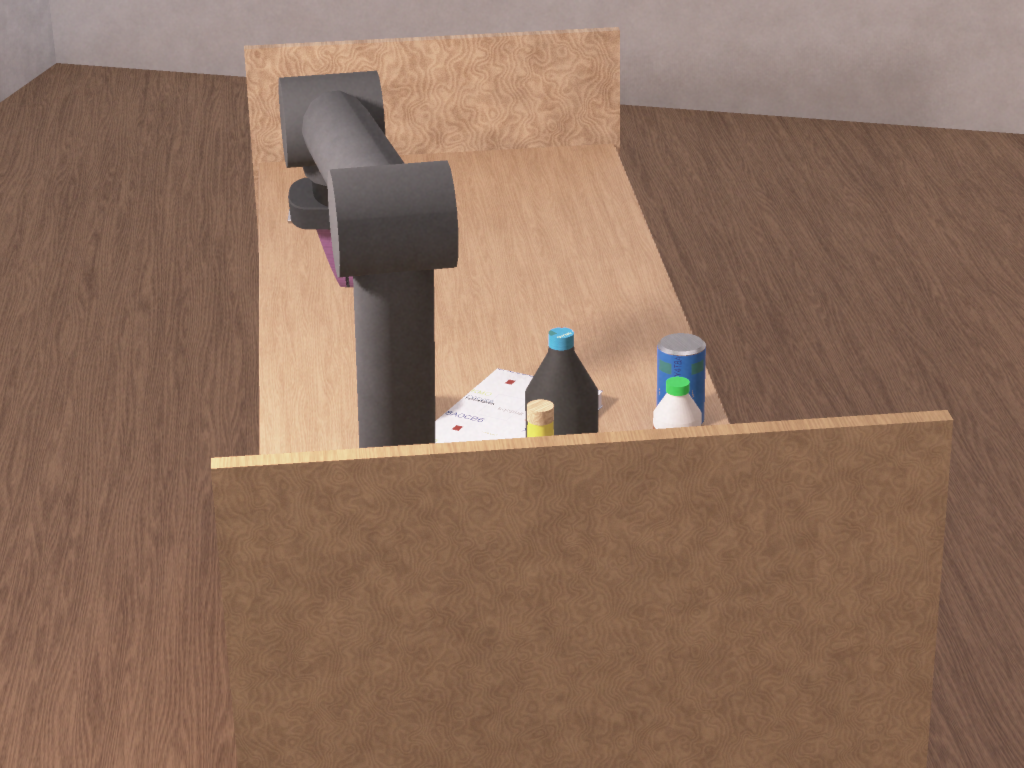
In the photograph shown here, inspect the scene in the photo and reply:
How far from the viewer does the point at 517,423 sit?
304.1 centimetres

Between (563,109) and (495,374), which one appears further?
(563,109)

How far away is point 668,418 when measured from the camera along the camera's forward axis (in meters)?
2.862

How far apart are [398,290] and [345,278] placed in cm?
64.4

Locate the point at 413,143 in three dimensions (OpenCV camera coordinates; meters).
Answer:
(-0.178, -0.435, 4.037)

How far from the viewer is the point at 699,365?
3.024 metres

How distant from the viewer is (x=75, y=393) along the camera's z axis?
15.373 feet

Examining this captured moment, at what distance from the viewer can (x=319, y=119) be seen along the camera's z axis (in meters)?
2.505

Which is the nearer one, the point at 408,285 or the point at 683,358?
the point at 408,285

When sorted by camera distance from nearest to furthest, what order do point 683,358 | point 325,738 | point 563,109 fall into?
point 325,738 < point 683,358 < point 563,109

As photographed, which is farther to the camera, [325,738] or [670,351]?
[670,351]

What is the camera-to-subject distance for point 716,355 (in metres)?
4.790

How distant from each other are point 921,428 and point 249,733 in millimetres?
684

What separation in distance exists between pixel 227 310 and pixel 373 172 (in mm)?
2936

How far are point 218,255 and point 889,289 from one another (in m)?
1.585

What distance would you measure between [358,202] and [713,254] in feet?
10.540

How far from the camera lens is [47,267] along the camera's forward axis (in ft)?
17.346

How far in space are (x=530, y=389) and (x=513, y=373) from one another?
53.2 cm

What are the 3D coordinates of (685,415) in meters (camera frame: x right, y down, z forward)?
(0.223, 0.040, 2.860)

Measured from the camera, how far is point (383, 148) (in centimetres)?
231.5

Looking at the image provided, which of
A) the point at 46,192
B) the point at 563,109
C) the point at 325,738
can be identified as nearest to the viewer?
the point at 325,738

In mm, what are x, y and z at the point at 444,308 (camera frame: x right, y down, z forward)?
(-104, -117, 3442)

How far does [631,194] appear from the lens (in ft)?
12.633
